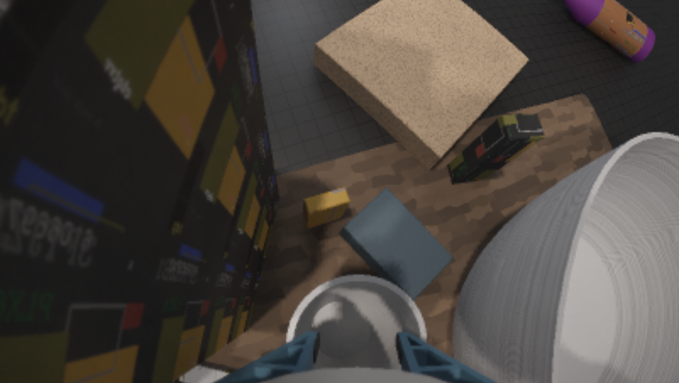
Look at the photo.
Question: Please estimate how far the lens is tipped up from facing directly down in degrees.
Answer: About 17°

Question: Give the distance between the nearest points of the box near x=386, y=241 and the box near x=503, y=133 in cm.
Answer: About 5.4 cm

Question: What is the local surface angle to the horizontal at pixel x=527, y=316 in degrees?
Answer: About 89°

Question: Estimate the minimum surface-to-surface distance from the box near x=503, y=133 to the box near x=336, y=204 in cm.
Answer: About 9.6 cm

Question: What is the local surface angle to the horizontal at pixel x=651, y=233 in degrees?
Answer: About 81°

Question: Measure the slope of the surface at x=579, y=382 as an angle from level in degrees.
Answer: About 0°

